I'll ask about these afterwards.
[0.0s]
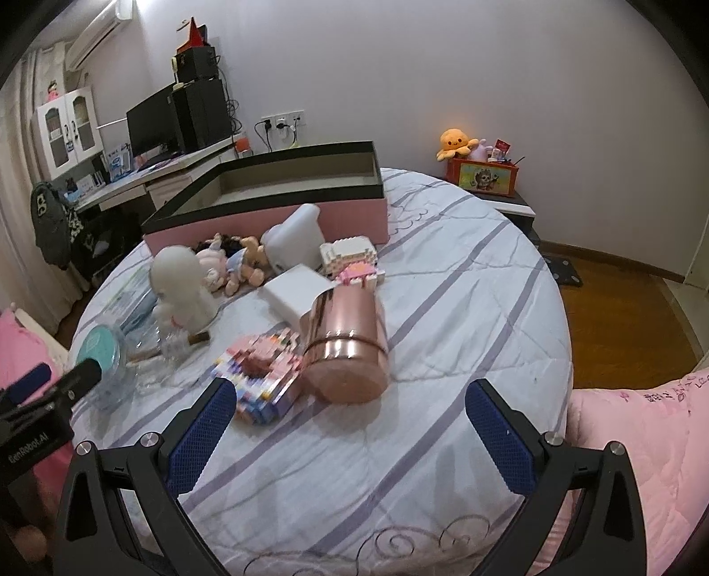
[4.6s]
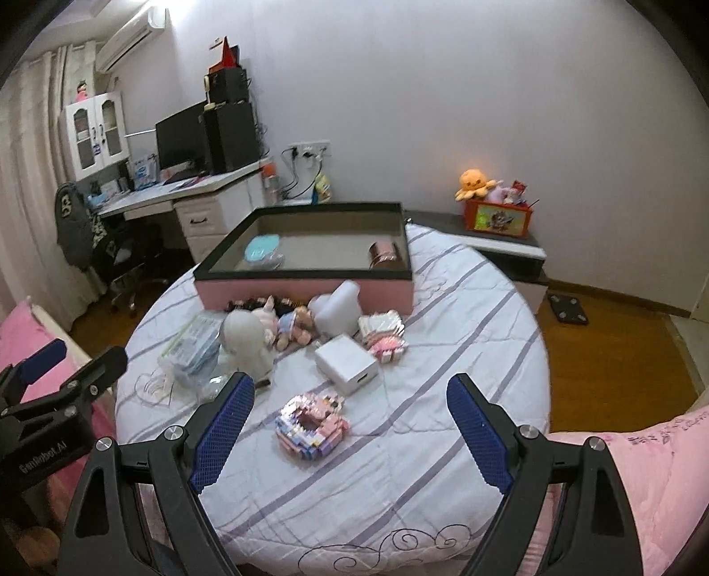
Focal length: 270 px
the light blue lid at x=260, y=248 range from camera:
0.394 m
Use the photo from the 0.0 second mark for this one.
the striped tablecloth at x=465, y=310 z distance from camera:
0.185 m
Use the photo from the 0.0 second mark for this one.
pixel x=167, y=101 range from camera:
1.015 m
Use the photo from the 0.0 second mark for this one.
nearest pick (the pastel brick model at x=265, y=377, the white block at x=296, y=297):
the pastel brick model
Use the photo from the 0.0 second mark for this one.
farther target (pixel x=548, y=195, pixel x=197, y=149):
pixel x=548, y=195
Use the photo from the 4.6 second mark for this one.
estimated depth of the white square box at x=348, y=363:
0.241 m
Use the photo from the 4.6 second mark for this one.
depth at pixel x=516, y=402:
0.205 m
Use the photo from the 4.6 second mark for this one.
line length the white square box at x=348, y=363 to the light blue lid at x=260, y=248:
0.240 m
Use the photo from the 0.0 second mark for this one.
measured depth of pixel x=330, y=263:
0.213 m
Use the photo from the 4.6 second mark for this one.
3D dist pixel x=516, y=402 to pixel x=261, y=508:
0.233 m
